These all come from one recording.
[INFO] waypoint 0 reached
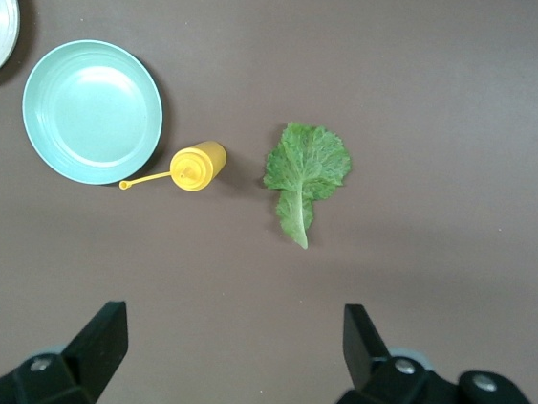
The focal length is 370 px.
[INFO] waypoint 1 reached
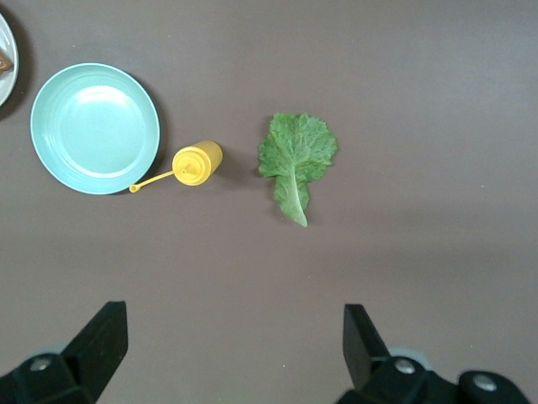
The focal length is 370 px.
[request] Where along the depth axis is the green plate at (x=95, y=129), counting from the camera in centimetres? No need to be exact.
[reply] about 58 cm
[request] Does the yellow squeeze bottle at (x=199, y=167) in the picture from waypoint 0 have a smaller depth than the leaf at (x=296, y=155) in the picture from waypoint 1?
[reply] yep
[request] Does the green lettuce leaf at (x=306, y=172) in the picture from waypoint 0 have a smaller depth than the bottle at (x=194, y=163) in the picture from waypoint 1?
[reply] nope
